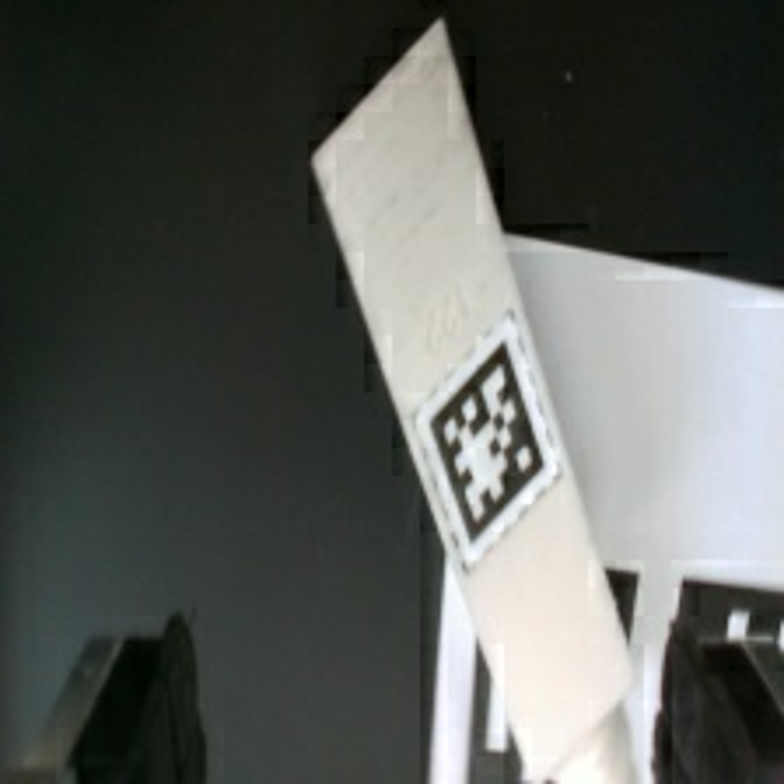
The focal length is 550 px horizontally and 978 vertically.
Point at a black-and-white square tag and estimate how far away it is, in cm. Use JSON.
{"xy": [488, 446], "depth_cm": 12.5}
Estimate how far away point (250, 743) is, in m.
0.16
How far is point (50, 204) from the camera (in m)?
0.14
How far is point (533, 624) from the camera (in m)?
0.13
